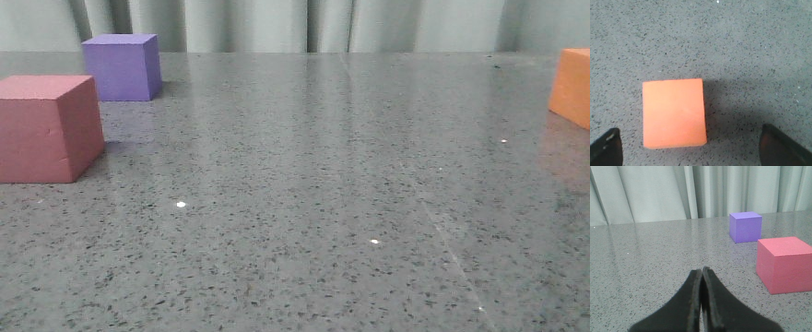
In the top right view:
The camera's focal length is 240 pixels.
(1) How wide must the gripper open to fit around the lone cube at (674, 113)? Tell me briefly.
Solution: Edge to edge, the lone cube at (674, 113) spans 5.8 cm.
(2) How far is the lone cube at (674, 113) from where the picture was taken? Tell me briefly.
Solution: In camera coordinates, the lone cube at (674, 113) has a depth of 22.5 cm.
